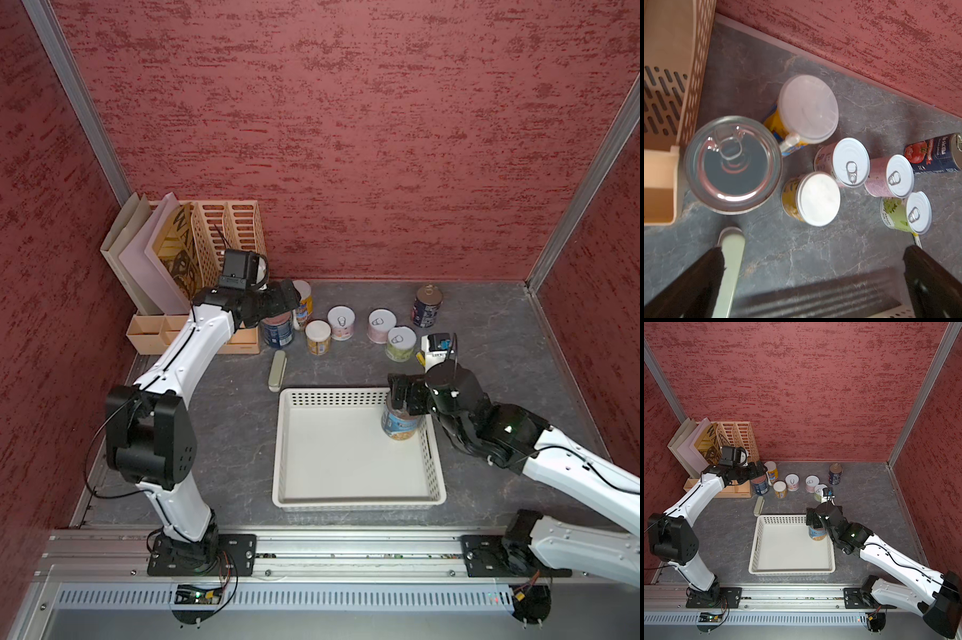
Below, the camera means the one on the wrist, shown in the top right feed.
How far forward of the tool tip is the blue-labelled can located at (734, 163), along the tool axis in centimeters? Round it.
About 9 centimetres, forward only.

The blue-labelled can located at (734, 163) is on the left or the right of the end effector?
I'd say left.

